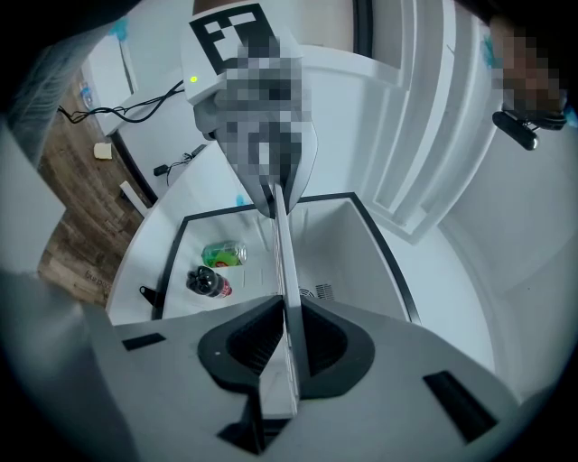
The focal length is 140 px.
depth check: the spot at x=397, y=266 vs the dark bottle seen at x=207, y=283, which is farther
The dark bottle seen at x=207, y=283, by depth.
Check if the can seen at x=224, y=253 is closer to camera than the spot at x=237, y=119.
no
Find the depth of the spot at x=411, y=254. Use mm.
I'd estimate 770 mm.
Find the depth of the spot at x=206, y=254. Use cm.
Its depth is about 32.1 cm.
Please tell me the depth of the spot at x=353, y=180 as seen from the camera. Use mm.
940 mm or so.
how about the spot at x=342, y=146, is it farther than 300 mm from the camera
yes
